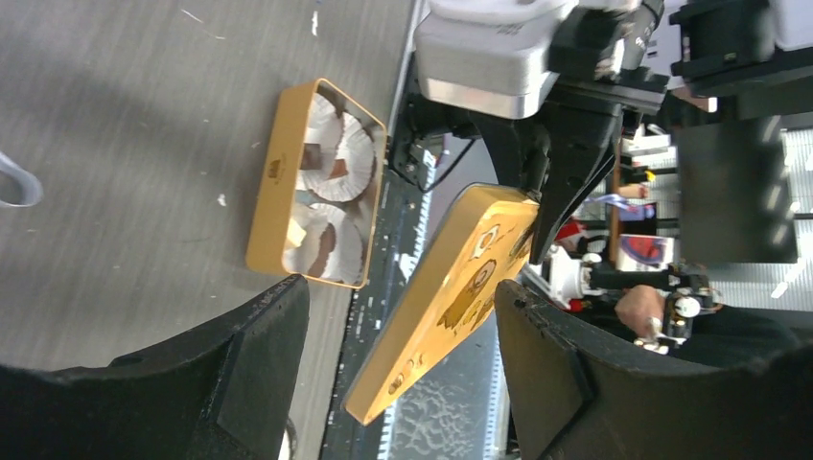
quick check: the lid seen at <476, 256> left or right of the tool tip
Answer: right
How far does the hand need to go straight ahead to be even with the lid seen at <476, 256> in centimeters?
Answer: 2.1
